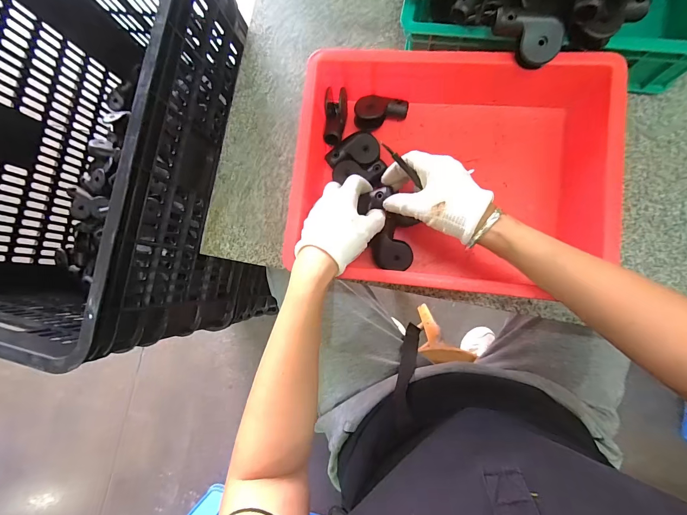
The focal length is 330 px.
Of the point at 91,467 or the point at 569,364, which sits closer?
the point at 569,364

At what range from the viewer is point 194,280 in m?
0.505

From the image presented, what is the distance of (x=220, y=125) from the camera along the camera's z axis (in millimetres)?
495

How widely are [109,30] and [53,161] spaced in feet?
0.886

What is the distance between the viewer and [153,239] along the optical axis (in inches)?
16.04

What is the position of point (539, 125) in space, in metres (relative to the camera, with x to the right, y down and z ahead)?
(0.254, -0.172, 0.422)

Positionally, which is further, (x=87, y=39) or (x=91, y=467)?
(x=91, y=467)

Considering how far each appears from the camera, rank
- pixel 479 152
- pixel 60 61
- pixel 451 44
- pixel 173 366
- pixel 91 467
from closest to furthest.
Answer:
pixel 451 44 → pixel 479 152 → pixel 60 61 → pixel 173 366 → pixel 91 467

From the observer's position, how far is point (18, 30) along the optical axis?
48.9 cm

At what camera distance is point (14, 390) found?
4.083 ft

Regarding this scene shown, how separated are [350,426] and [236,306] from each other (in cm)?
31.9

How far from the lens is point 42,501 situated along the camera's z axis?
1356mm

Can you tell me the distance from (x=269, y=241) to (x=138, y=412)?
1170mm

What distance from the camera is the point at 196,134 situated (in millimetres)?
449

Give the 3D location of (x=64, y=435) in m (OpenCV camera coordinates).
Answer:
(-1.157, 0.739, 1.347)

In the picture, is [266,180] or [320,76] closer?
[320,76]

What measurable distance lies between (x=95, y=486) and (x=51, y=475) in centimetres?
18.4

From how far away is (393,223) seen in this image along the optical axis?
16.06 inches

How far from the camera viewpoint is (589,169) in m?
0.357

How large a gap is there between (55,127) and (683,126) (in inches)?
36.86

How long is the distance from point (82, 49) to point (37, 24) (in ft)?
0.250

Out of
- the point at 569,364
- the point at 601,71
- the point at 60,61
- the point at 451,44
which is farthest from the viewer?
the point at 60,61

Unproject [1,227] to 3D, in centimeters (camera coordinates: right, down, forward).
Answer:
(-54.4, -4.7, 51.8)
